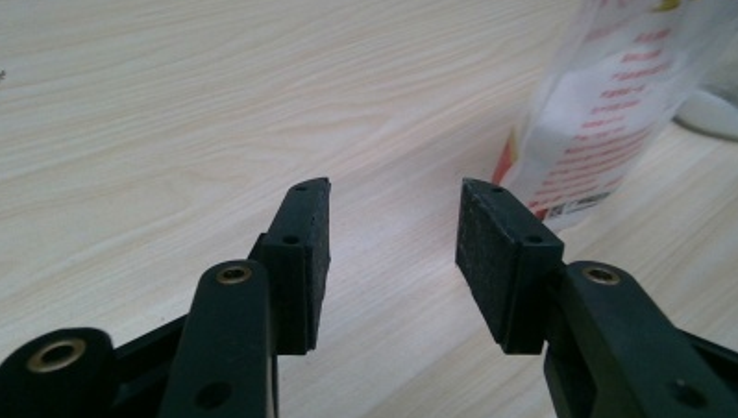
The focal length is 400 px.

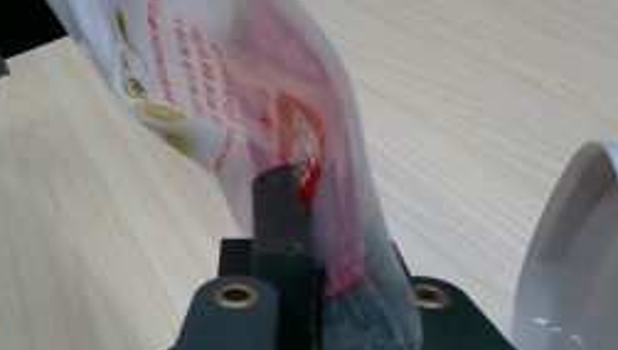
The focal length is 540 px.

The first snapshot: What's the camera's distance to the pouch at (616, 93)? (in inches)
~5.1 in
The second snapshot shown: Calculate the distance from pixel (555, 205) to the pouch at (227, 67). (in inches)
~3.6 in
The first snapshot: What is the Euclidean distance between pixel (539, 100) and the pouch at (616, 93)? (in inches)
~0.9 in
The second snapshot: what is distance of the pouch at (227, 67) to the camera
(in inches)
~5.1 in
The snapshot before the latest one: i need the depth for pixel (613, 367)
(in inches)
~2.2 in
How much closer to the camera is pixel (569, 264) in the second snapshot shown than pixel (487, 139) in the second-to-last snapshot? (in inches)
3.9 in
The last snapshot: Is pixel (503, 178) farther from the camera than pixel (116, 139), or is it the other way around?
pixel (116, 139)
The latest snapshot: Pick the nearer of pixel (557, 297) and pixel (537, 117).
pixel (557, 297)
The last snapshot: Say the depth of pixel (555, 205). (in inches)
~5.7 in
